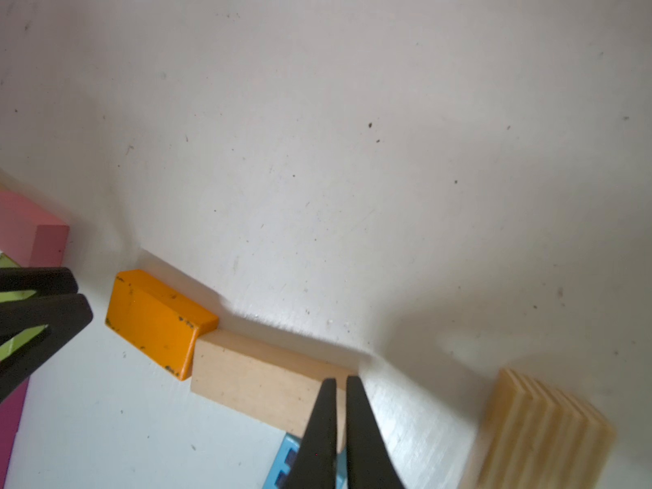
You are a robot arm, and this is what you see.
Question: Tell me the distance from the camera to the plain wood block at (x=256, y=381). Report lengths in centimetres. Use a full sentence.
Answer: The distance from the camera to the plain wood block at (x=256, y=381) is 12.2 centimeters.

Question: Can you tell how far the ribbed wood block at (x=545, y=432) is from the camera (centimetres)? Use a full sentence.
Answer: The depth of the ribbed wood block at (x=545, y=432) is 9.0 centimeters.

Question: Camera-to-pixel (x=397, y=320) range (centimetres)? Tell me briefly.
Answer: Looking through the camera, pixel (x=397, y=320) is about 11.7 centimeters away.

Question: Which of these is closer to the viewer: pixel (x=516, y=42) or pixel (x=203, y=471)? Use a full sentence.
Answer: From the camera's viewpoint, the closer of pixel (x=516, y=42) and pixel (x=203, y=471) is pixel (x=516, y=42).

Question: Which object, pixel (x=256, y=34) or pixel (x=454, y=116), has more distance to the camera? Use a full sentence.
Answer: Of pixel (x=256, y=34) and pixel (x=454, y=116), the one farther from the camera is pixel (x=256, y=34).

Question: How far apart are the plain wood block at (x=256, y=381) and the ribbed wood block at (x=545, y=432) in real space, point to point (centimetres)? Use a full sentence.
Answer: Going straight from the plain wood block at (x=256, y=381) to the ribbed wood block at (x=545, y=432) covers 10.9 centimeters.

